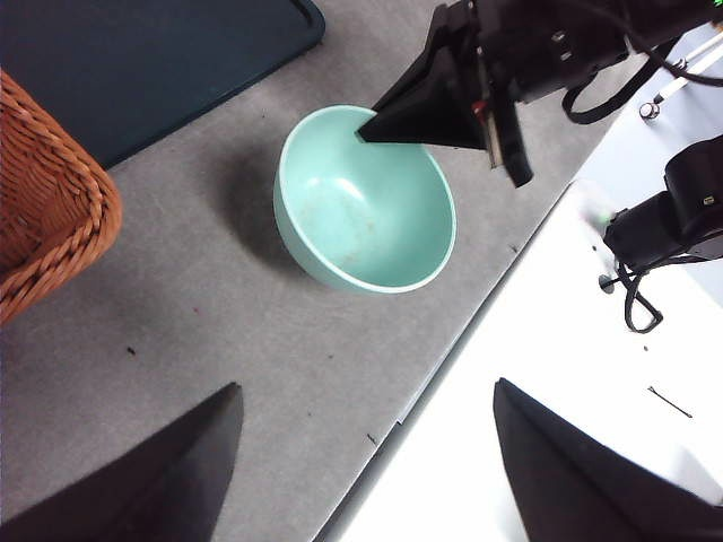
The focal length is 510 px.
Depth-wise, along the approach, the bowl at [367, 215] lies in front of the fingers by 0.26m.
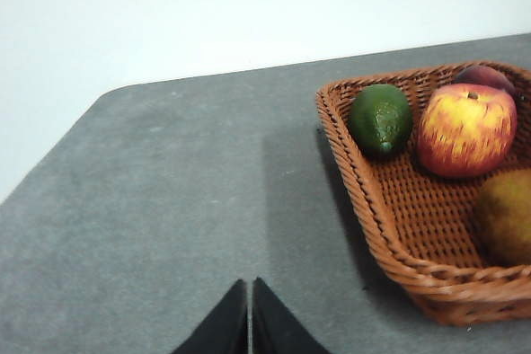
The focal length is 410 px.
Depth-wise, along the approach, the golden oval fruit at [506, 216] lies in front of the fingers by 0.11m.
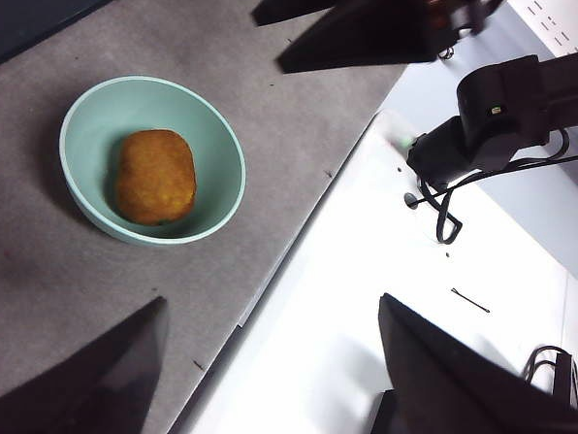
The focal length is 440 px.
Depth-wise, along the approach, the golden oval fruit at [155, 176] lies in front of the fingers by 0.17m.
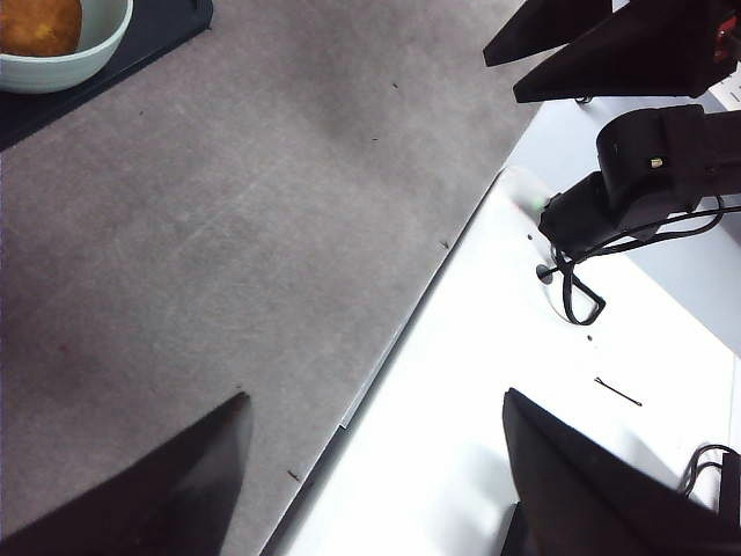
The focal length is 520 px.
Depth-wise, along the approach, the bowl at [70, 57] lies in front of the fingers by 0.20m.
